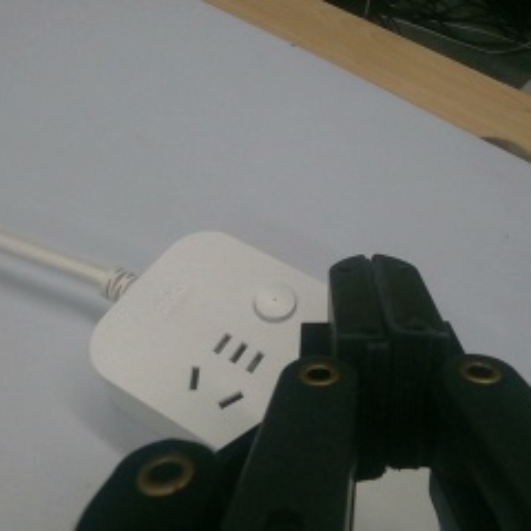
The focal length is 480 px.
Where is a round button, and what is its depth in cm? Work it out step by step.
Pixel: (275, 299)
Endpoints: (255, 303), (295, 303)
Size in pixels = 295 − 255 = 40 px
True size ≈ 1.4 cm
Distance = focal length × true size ÷ size in pixels = 480 × 1.4 ÷ 40 = 16.8 cm
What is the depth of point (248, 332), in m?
0.160
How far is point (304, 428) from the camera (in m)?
0.060
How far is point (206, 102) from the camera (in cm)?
27.5
